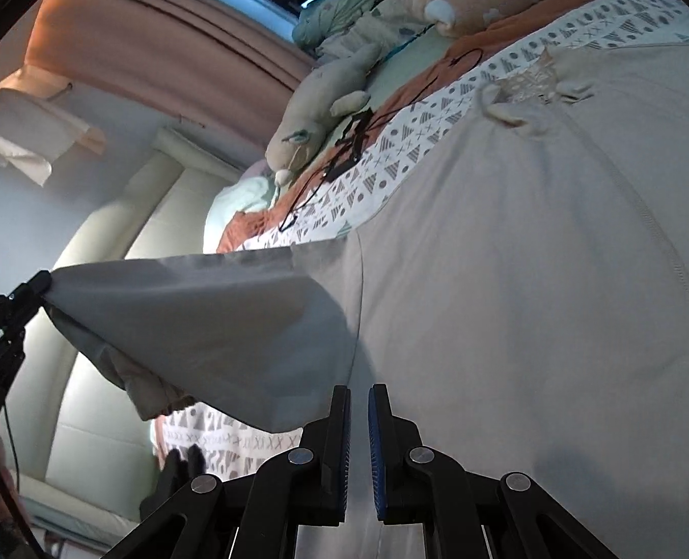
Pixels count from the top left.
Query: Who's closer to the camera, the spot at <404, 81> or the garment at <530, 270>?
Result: the garment at <530, 270>
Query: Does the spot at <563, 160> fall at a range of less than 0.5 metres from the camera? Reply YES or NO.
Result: YES
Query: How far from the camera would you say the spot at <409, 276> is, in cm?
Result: 30 centimetres
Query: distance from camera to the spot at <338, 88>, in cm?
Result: 92 centimetres
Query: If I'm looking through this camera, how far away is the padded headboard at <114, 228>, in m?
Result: 1.01 metres
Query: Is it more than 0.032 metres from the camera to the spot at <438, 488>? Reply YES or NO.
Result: YES
